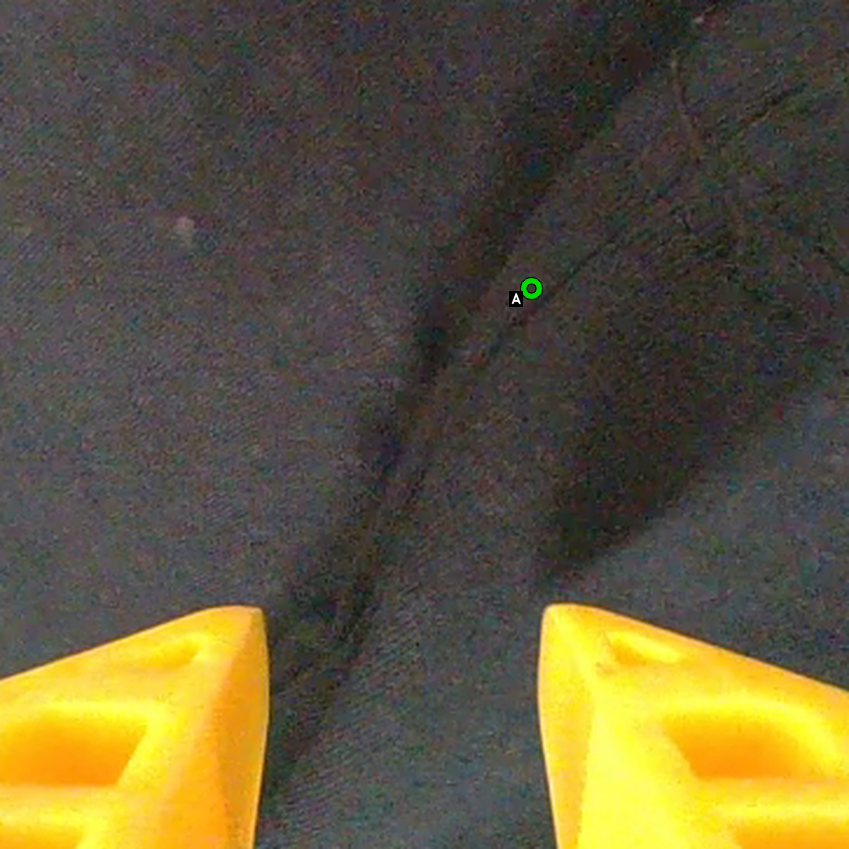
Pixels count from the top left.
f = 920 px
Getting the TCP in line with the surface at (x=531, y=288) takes 1.6 cm to the right and 2.4 cm up.
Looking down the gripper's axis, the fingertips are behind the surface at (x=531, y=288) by 3.5 cm.
